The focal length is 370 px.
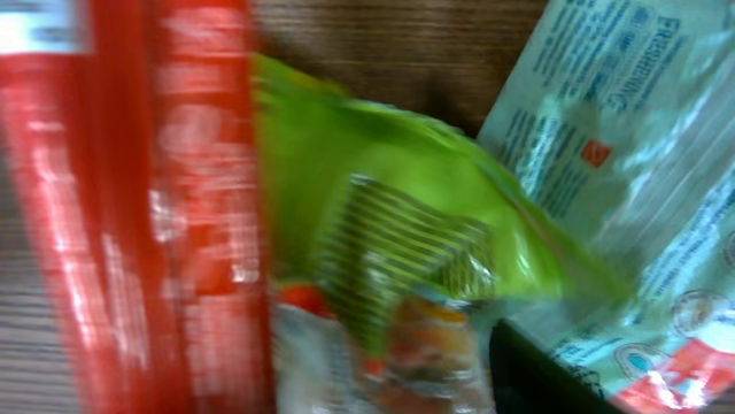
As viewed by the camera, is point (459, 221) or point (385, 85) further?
point (385, 85)

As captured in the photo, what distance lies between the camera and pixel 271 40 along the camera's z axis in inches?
4.18

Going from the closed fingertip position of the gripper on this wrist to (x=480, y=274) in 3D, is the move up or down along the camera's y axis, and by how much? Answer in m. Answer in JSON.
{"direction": "up", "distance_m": 0.018}

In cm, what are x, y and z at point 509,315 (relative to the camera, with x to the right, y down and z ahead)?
(3.7, 2.8, 9.8)

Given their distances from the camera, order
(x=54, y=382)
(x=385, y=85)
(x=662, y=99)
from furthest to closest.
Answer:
(x=54, y=382) → (x=385, y=85) → (x=662, y=99)

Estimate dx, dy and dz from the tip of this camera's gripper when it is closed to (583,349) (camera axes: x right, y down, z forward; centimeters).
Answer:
(6.2, 0.6, 1.0)

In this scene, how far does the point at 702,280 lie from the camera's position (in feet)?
0.314

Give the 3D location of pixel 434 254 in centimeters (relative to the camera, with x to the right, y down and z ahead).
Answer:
(1.6, 1.1, 8.9)

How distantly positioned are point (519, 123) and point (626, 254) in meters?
0.042

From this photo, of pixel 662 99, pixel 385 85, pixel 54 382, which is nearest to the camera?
pixel 662 99

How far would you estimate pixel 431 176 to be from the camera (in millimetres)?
89

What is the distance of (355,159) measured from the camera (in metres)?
0.090

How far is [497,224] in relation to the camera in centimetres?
9.0

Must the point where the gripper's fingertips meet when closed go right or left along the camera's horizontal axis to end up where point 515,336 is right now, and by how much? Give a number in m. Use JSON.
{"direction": "right", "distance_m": 0.033}

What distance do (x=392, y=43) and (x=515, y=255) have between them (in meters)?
0.067

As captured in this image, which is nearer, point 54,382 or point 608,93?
point 608,93

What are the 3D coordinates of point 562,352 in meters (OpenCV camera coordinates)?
(0.057, 0.043, 0.110)

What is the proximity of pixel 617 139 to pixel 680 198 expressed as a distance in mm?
21

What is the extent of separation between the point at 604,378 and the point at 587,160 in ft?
0.225

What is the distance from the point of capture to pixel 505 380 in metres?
0.083

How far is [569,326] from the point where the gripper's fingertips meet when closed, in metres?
0.058

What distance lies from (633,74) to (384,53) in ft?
0.202

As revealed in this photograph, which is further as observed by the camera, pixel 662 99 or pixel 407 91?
pixel 407 91

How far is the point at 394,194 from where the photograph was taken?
89 millimetres

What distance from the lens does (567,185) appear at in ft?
0.302

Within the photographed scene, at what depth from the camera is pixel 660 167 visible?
8.4 centimetres
